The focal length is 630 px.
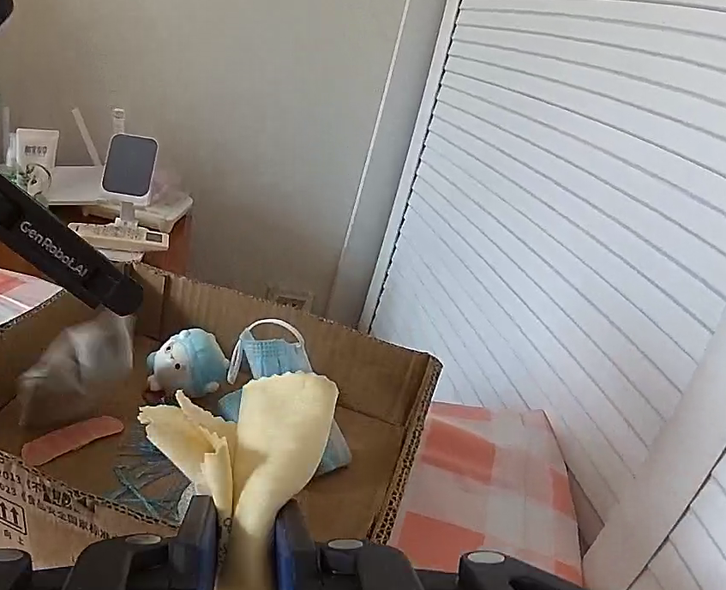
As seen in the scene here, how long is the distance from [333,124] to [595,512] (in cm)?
76.0

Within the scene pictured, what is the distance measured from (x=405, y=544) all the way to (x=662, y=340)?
245mm

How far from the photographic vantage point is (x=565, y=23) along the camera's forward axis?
629 millimetres

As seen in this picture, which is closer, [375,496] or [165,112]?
[375,496]

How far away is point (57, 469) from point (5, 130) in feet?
2.502

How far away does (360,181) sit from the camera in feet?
3.572

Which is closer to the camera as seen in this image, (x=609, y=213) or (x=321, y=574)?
(x=321, y=574)

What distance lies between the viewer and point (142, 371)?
44.4cm

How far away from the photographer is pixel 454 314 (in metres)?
0.815

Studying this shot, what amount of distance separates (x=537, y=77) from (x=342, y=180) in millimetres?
468

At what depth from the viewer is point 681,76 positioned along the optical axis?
17.72 inches

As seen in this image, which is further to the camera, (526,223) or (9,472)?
(526,223)

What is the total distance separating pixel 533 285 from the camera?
2.108 feet

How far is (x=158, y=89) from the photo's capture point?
0.950 m

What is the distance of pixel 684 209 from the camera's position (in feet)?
1.448

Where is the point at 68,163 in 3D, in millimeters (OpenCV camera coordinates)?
(-468, -225, 946)

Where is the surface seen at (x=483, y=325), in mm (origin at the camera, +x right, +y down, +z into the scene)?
(140, 33, 735)

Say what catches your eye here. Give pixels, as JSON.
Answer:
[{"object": "cardboard box", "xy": [60, 463]}, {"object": "yellow cloth", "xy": [267, 445]}]
